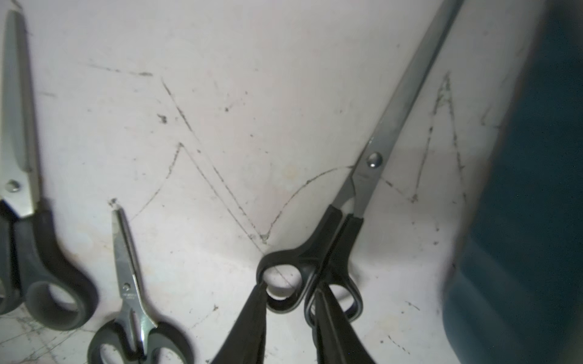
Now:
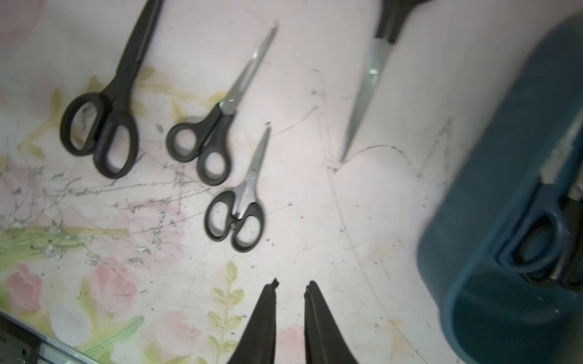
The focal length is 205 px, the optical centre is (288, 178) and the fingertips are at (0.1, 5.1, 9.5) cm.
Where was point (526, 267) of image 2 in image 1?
out of view
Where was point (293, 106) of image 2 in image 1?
[139, 158]
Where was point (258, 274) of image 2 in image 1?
out of view
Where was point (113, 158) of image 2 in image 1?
out of view
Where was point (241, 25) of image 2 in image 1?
out of view
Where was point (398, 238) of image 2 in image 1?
[406, 301]
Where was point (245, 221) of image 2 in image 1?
[158, 354]
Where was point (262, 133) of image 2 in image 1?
[111, 220]
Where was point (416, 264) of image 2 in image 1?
[444, 329]
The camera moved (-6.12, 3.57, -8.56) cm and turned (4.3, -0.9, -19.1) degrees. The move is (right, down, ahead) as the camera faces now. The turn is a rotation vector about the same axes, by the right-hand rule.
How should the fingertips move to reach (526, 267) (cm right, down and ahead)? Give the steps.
Same point in image 1: out of view, so can't triangulate
Depth: about 17.3 cm
Right of the camera: about 20.2 cm
Down from the camera: about 7.0 cm
Offset = (right, down, depth) - fingertips = (20.2, 7.0, 17.3) - (0.1, 5.1, 9.5) = (20.1, 1.9, 7.8) cm
Between the fingers? no
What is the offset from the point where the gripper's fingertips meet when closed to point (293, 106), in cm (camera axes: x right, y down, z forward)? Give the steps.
Same point in image 1: (139, 158)
Lens distortion: small
Without the rotation = (139, 158) rotated by (-4.3, 0.9, 19.1) degrees = (158, 127)
Shift in x = 158 - 293 = -135 px
Pixels from centre = 158 - 288 = -130 px
Depth = (focal length * move right - pixels from centre * move ahead) / shift = (205 * (-6.12) - (-130) * (-8.56)) / (-135) = (-1254.6 - 1112.8) / (-135) = -2367.4 / (-135) = 17.5 cm
Right of the camera: about 0.4 cm
Down from the camera: about -5.7 cm
Offset = (right, down, depth) - fingertips = (0.4, -5.7, 17.5) - (0.1, 5.1, 9.5) = (0.3, -10.8, 8.0) cm
Between the fingers? no
